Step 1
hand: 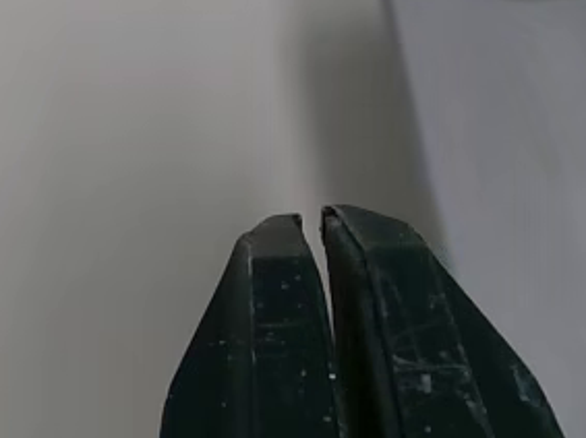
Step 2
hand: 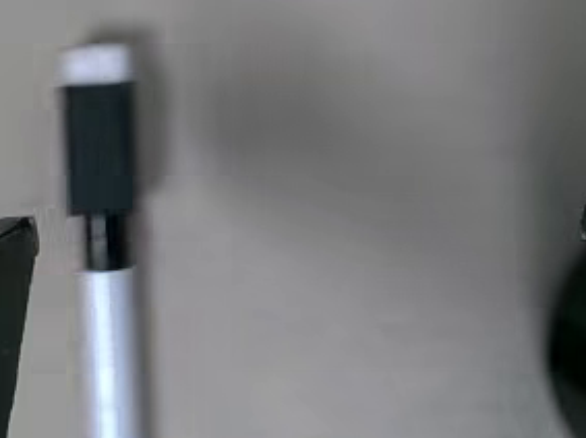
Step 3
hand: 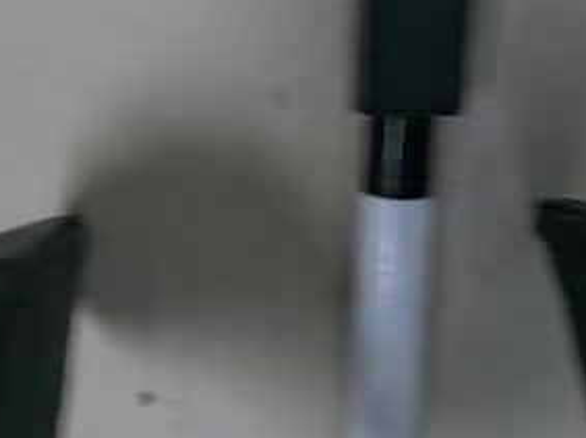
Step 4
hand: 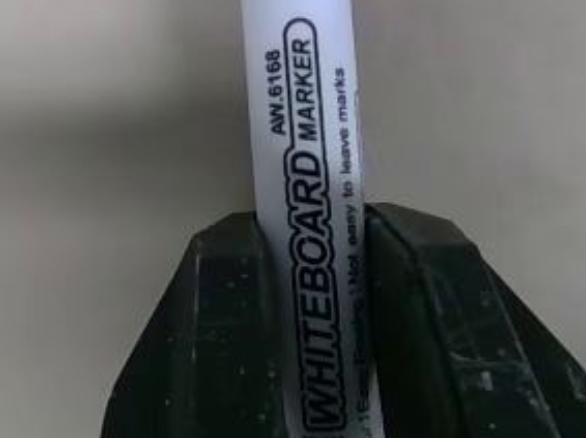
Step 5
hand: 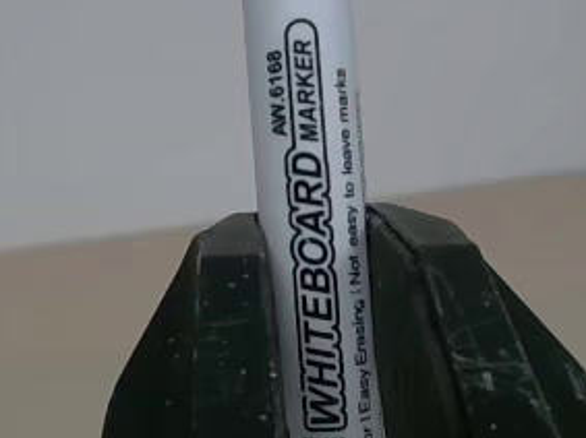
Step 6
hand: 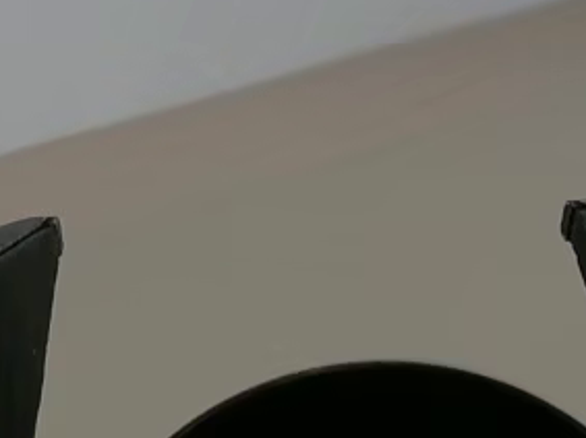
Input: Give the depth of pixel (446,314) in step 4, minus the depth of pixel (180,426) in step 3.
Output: -38mm
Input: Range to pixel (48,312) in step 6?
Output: 101mm
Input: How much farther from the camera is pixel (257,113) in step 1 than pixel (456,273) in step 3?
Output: 55mm
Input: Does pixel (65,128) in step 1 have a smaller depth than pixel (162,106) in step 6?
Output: yep
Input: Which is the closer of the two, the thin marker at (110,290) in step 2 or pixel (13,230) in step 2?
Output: pixel (13,230) in step 2
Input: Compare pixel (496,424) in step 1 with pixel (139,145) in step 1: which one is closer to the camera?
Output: pixel (496,424) in step 1
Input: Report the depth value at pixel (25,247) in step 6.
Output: 89mm
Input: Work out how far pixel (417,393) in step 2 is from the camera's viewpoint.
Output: 164mm
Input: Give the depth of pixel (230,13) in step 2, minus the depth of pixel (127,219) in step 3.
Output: 44mm
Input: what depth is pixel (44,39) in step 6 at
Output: 556mm
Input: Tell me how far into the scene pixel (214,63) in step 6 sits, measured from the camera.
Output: 611mm
